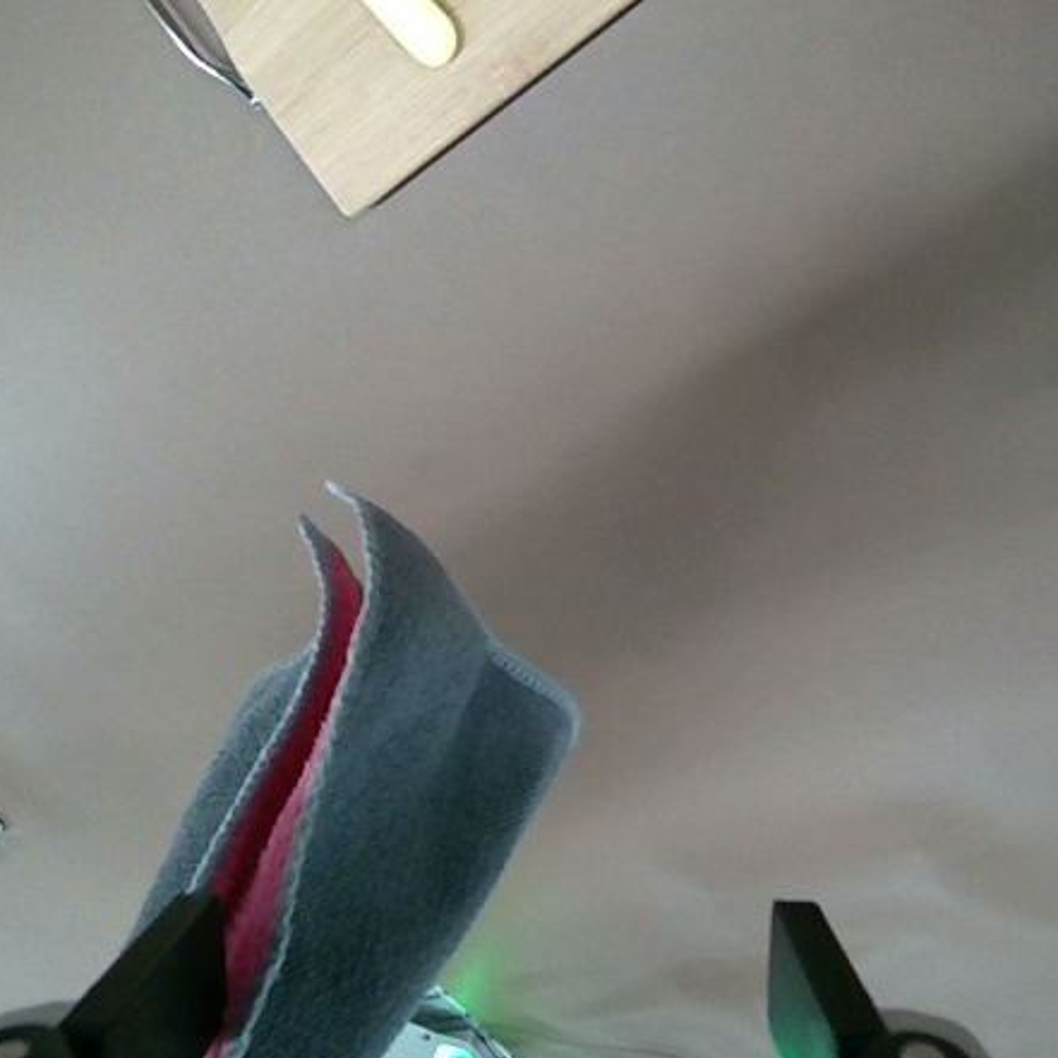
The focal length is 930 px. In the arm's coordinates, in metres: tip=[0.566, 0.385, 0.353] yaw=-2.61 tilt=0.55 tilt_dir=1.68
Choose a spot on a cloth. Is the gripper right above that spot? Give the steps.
Cloth: at (387, 761)
Where the gripper would land: (567, 734)
Gap right in the image: about -0.027 m
Gap up in the image: about 0.017 m, ignoring height (the point only appears below the landing spot because of the viewpoint)
Image right, in the arm's axes = (cos(yaw), sin(yaw)) = (cos(-2.61), sin(-2.61)) = (-0.862, -0.507)
Image up, in the arm's axes = (-sin(yaw), cos(yaw)) = (0.507, -0.862)
Move = gap right * image right + gap up * image up = -0.027 * (-0.862, -0.507) + 0.017 * (0.507, -0.862) = (0.032, -0.001) m
New position = tip + move = (0.566, 0.385) + (0.032, -0.001) = (0.598, 0.384) m
Distance to move = sqrt(0.032^2 + (-0.001)^2) = 0.032 m
Lined up (within 0.02 m)? 0.032 >= 0.02, so no
